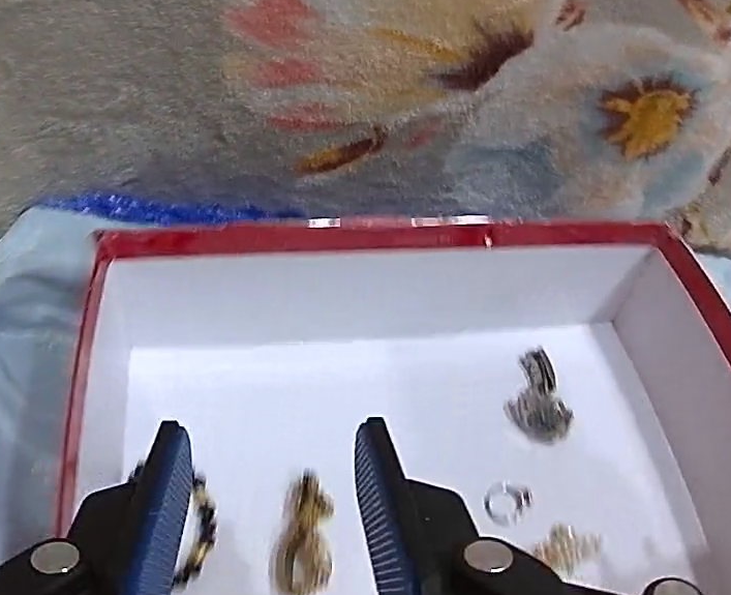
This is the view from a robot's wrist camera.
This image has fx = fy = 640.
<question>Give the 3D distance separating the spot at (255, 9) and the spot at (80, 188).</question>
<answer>about 160mm</answer>
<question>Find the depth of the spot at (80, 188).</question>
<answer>about 356mm</answer>
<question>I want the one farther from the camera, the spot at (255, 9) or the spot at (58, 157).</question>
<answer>the spot at (58, 157)</answer>
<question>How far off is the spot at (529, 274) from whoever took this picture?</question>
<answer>about 361mm</answer>
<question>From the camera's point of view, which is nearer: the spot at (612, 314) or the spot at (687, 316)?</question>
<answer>the spot at (687, 316)</answer>
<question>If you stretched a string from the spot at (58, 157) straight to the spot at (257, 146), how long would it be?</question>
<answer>about 119mm</answer>
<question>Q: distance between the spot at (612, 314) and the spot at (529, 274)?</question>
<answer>about 91mm</answer>
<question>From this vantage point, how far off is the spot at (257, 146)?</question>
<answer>about 355mm</answer>
